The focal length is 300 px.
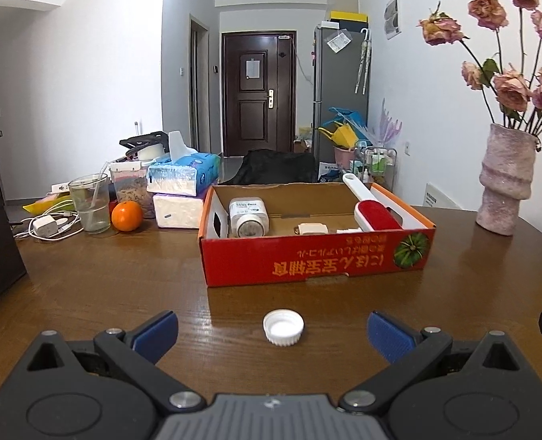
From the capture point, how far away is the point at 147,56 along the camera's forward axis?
7.685 ft

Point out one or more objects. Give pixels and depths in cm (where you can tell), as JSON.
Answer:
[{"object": "red cardboard box", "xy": [315, 259], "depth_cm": 37.6}, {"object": "glass", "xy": [90, 203]}, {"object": "white pill bottle", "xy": [248, 217], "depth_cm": 48.1}, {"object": "white bottle cap", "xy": [283, 327], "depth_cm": 29.2}, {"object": "white handle", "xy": [357, 187], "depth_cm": 54.1}]

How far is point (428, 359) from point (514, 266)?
0.528 metres

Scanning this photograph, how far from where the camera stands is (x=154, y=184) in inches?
20.54

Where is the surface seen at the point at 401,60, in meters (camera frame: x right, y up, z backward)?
(0.938, 1.174, -1.796)

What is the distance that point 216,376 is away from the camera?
246 millimetres

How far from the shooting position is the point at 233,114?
4647mm

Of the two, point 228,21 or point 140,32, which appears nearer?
point 140,32

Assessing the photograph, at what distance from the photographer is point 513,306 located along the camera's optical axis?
309mm

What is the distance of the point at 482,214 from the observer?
568mm

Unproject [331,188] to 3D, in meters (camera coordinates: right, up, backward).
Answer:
(0.120, 0.063, -0.581)

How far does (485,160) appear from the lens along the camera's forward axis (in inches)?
21.26

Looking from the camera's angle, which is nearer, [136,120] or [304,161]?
[304,161]

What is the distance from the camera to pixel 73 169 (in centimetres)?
281.7

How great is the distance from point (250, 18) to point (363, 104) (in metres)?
2.619

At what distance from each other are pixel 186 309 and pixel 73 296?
0.578ft

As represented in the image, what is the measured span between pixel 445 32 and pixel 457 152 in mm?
1023

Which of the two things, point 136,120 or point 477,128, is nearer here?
point 477,128
